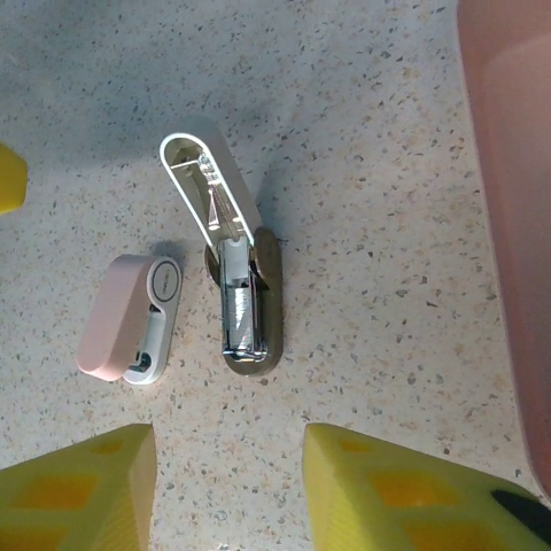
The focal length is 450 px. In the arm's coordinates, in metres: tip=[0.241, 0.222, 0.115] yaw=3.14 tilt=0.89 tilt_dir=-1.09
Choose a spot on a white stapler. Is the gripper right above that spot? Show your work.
White stapler: pixel (238, 287)
Spot straight below the gripper: (358, 431)
Offset right in the image ~ -0.042 m
Offset up in the image ~ 0.061 m
Image right, in the arm's axes = (cos(yaw), sin(yaw)) = (cos(3.14), sin(3.14)) = (-1.000, 0.002)
Image up, in the arm's axes = (-sin(yaw), cos(yaw)) = (-0.002, -1.000)
Move = offset right * image right + offset up * image up = -0.042 * (-1.000, 0.002) + 0.061 * (-0.002, -1.000) = (0.042, -0.061) m
Goal = tip + move = (0.241, 0.222) + (0.042, -0.061) = (0.283, 0.161) m
Length of the move = sqrt(0.042**2 + (-0.061)**2) = 0.074 m
Lined up (within 0.02 m)? 0.074 >= 0.02, so no
